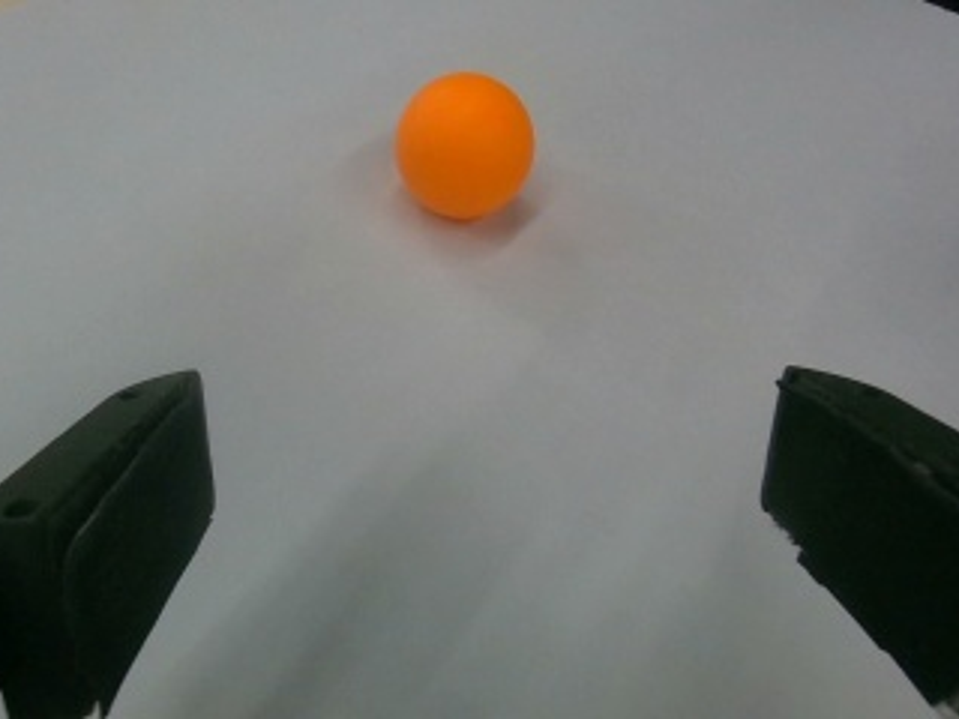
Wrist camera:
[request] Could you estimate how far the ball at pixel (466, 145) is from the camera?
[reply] 17.2 centimeters
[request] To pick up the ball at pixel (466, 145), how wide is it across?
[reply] 3.9 centimeters
